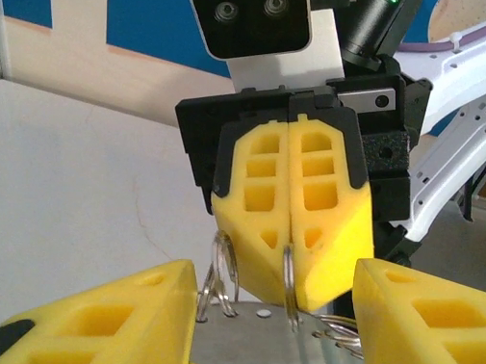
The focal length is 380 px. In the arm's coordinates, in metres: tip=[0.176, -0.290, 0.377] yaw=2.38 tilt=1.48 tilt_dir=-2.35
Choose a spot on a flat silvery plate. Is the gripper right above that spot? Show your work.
Flat silvery plate: at (259, 342)
Going straight down, the gripper lands at: (263, 312)
Offset right in the image ≈ 0.000 m
Offset up in the image ≈ -0.007 m
Image right, in the arm's axes = (cos(yaw), sin(yaw)) = (cos(2.38), sin(2.38)) = (-0.724, 0.690)
Image up, in the arm's axes = (-sin(yaw), cos(yaw)) = (-0.690, -0.724)
Move = offset right * image right + offset up * image up = 0.000 * (-0.724, 0.690) + (-0.007) * (-0.690, -0.724) = (0.005, 0.005) m
Goal = tip + move = (0.176, -0.290) + (0.005, 0.005) = (0.181, -0.285) m
Distance to move = sqrt(0.005^2 + 0.005^2) = 0.007 m
Lined up (within 0.02 m)? 0.007 < 0.02, so yes
